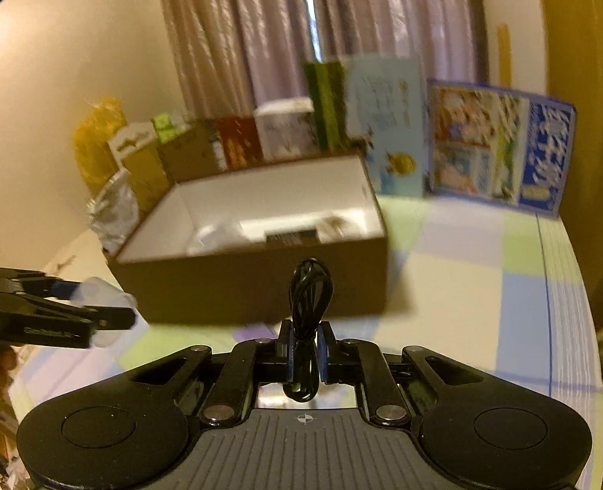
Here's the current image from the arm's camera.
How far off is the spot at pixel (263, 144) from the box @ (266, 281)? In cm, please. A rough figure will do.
39 cm
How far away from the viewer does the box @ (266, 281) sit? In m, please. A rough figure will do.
0.31 m
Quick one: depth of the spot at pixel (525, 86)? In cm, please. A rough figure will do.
48 cm
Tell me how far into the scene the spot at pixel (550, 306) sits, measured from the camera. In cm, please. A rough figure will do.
27 cm
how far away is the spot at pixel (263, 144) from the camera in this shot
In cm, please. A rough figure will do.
60 cm
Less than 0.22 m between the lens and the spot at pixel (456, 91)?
No
